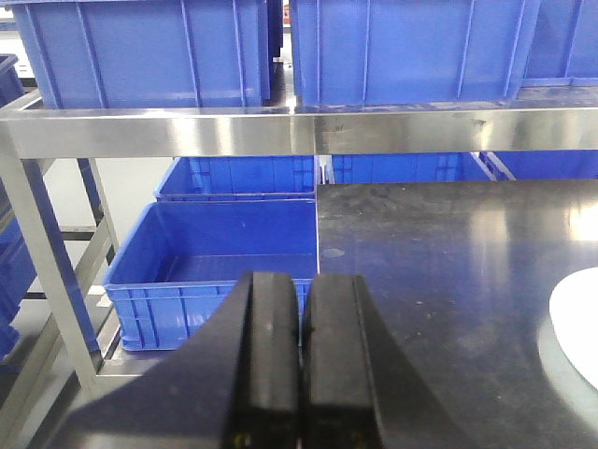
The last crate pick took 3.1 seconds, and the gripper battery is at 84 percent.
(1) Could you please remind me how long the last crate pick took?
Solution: The last crate pick took 3.1 seconds.
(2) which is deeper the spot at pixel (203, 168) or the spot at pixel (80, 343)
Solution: Probably the spot at pixel (203, 168).
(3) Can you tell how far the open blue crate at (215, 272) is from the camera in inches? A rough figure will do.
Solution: 46 inches.
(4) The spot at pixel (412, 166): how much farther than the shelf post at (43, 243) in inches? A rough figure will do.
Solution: 23 inches behind.
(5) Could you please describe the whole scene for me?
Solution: Metal shelving holds blue crates on its upper and lower levels, with an open, empty-looking crate on the lower left. A dark surface is on the right, with part of a white rounded object at the edge. The robot's black gripper reaches in from the bottom.
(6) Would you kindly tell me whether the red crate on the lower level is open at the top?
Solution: It's open, but it's blue, not red.
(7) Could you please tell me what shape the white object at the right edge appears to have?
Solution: The visible part of it has a rounded, curved outline.
